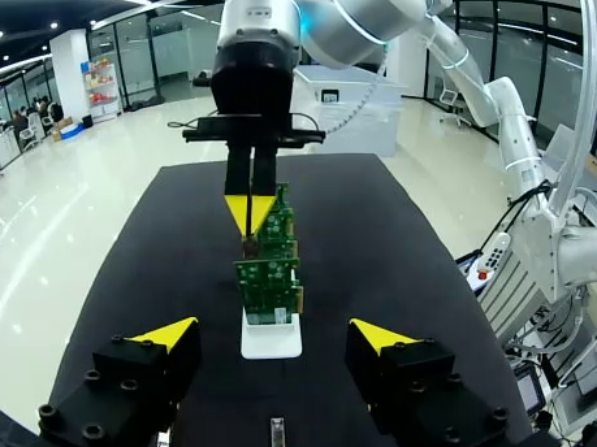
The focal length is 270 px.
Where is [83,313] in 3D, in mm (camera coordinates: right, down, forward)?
(-366, 158, 345)

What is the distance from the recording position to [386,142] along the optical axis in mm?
2579

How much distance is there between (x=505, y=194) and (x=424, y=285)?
267.0cm

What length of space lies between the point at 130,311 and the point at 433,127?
445.9 cm

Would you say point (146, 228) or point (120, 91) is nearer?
point (146, 228)

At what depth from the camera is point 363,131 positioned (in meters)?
2.461

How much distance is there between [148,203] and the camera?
61.8 cm

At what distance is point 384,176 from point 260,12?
590 millimetres

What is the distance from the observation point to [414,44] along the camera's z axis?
4.326 metres

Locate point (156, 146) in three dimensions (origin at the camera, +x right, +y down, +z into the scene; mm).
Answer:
(-1766, -975, 3010)

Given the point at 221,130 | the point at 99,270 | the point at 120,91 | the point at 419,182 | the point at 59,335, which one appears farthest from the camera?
the point at 120,91

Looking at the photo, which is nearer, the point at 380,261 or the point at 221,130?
the point at 221,130

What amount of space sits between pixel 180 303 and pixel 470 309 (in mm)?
472

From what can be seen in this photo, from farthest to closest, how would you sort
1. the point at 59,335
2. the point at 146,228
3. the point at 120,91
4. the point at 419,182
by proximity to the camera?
1. the point at 120,91
2. the point at 419,182
3. the point at 59,335
4. the point at 146,228

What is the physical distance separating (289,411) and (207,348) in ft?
0.462

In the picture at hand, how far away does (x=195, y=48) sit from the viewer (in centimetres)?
440.2

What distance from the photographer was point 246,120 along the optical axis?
243 millimetres

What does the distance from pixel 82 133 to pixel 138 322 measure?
5.890 meters

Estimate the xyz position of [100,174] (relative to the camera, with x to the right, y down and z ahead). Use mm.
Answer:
(-2256, -562, 2512)

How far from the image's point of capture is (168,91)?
15.380 feet

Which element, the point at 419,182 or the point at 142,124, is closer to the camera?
the point at 419,182

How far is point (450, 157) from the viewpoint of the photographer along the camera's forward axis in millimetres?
2825

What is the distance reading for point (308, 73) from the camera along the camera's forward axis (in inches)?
105.10
